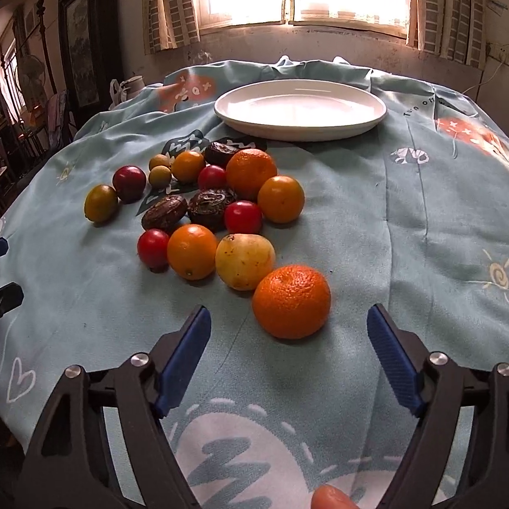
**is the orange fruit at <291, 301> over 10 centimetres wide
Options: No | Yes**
No

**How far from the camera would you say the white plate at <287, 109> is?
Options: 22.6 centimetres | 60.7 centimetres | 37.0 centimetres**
37.0 centimetres

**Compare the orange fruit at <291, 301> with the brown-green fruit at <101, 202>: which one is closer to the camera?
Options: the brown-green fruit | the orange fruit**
the orange fruit

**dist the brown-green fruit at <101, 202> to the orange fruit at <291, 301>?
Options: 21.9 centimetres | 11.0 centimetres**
21.9 centimetres

